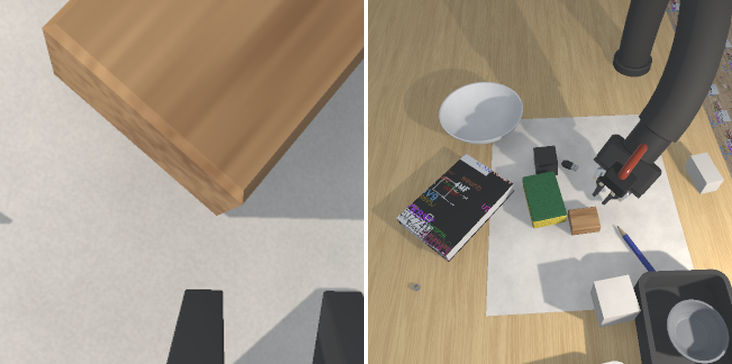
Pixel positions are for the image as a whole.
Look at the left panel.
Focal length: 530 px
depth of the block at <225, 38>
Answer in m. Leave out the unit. 0.084
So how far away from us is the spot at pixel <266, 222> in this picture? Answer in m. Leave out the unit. 0.104
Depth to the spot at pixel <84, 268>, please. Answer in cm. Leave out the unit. 9.7
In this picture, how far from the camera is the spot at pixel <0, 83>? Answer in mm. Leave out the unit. 101
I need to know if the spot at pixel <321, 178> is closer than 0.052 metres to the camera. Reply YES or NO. NO
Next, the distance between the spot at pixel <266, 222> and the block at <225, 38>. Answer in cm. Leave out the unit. 3.7
